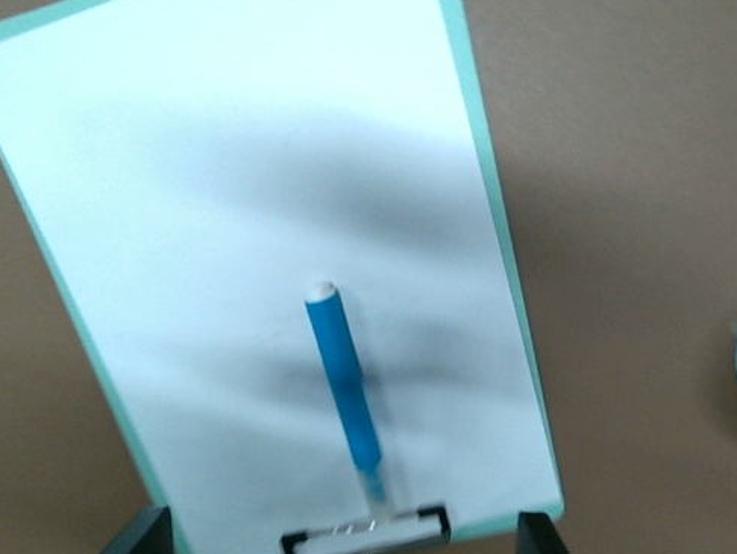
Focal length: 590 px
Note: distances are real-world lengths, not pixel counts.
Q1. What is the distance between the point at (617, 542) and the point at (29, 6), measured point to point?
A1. 397 mm

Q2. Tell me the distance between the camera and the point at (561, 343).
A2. 289 mm

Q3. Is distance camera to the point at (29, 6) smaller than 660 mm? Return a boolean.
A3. True

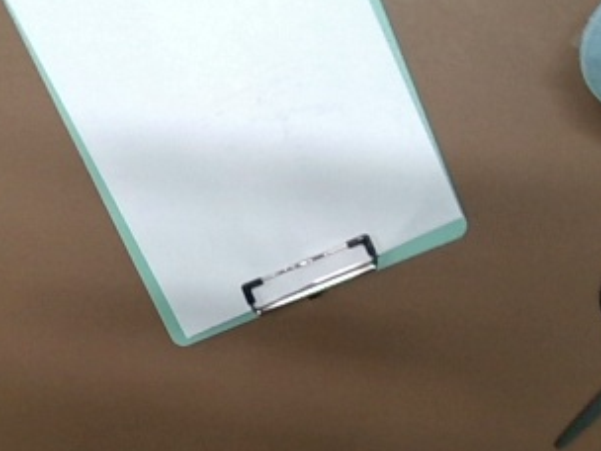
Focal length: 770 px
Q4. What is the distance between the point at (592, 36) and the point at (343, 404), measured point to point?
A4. 292 mm

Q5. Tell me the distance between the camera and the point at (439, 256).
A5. 544 mm

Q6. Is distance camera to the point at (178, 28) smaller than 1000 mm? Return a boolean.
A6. True

